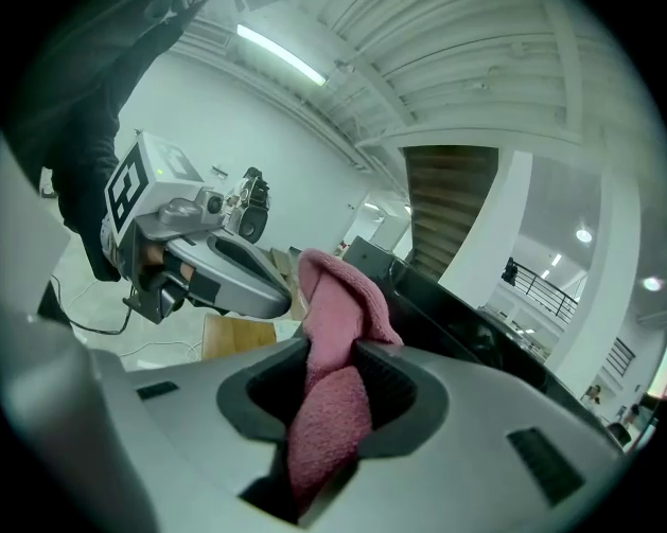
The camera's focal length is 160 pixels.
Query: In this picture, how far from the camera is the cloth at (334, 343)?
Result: Roughly 0.10 meters.
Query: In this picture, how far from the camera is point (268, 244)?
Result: Roughly 3.07 meters.
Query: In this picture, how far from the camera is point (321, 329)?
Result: Roughly 0.10 meters.
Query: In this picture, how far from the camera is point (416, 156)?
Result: Roughly 1.83 meters.
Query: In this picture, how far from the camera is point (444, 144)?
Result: Roughly 1.28 meters.
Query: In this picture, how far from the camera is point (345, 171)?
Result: Roughly 3.04 meters.
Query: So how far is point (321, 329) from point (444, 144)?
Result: Roughly 2.20 meters.
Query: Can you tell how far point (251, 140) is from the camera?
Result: Roughly 2.04 meters.
